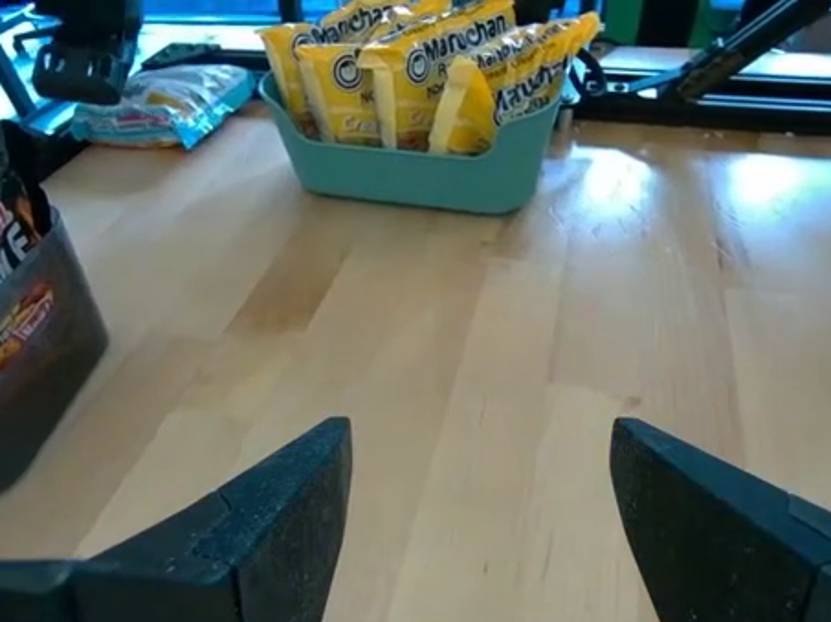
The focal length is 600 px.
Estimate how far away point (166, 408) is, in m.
0.31
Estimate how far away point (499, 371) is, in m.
0.32
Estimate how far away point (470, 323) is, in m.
0.35
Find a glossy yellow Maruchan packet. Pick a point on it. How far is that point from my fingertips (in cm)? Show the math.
Where the fingertips would meet: at (478, 440), depth ≈ 11.0 cm
Glossy yellow Maruchan packet: at (338, 90), depth ≈ 38.8 cm
Ahead = object depth − fingertip depth = 38.8 − 11.0 = 27.8 cm
Right of the fingertips ≈ -6.6 cm
Down from the fingertips ≈ -18.0 cm
Distance = √(ahead² + right² + down²) = √(27.8² + (-6.6)² + (-18.0)²) = 33.8 cm
